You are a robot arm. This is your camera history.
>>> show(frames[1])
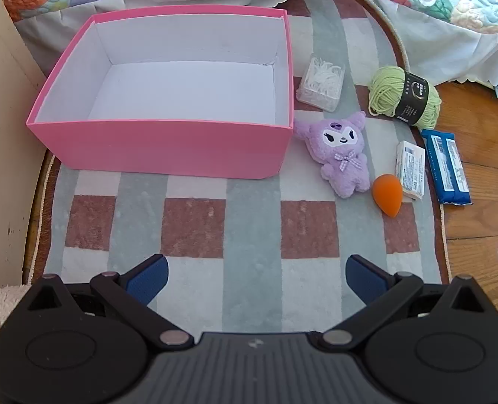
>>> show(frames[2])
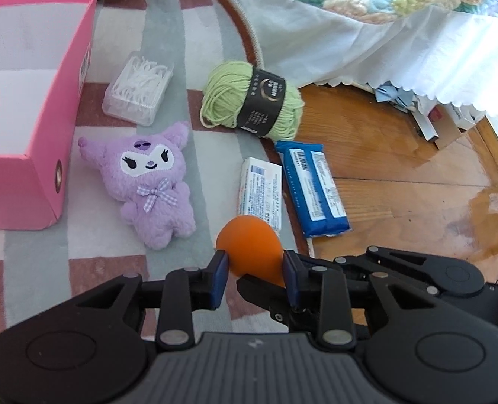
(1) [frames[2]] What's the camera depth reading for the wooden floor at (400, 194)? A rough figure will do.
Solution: 460 millimeters
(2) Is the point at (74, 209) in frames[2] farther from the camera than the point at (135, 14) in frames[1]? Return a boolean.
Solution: False
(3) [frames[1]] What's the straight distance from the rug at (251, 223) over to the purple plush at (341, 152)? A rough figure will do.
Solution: 135 millimeters
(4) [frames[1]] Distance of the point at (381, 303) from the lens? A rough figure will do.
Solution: 73 millimeters
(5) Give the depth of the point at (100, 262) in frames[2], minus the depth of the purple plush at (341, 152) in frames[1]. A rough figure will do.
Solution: -112 millimeters
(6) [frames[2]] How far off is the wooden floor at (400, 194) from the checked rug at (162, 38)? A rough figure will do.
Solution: 475 millimeters
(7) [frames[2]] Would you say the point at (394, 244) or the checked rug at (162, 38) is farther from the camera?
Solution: The point at (394, 244)
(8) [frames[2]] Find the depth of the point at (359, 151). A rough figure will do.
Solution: 453 millimeters
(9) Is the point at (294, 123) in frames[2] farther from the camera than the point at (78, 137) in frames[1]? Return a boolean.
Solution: True
